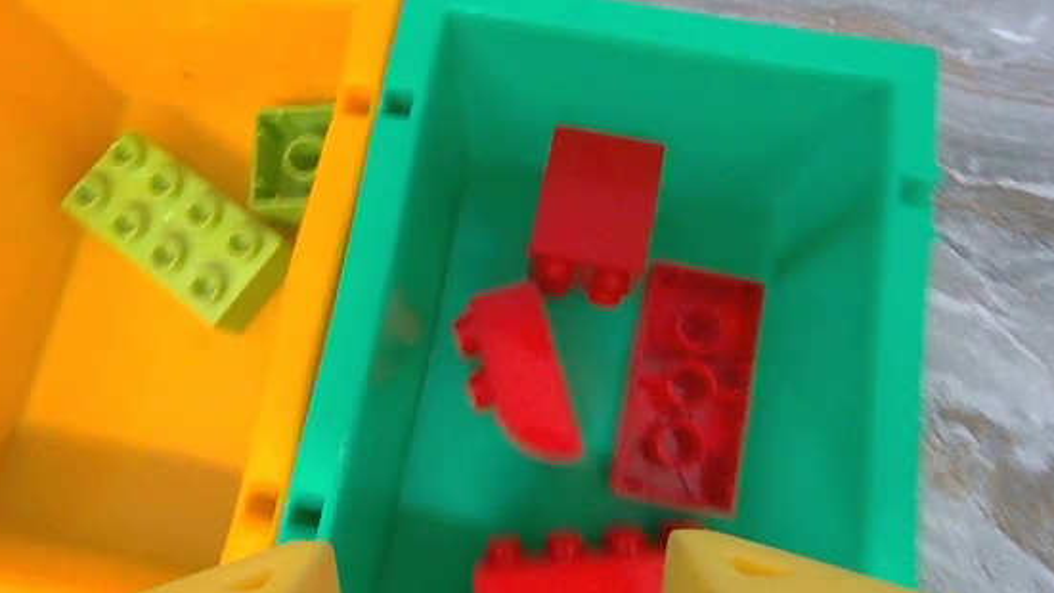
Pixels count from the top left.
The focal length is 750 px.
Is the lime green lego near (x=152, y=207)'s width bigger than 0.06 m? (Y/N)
N
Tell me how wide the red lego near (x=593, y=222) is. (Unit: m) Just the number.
0.032
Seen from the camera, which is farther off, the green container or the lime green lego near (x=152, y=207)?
lime green lego
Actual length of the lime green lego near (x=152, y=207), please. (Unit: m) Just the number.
0.067
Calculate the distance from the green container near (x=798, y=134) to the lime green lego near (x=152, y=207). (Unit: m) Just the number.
0.182
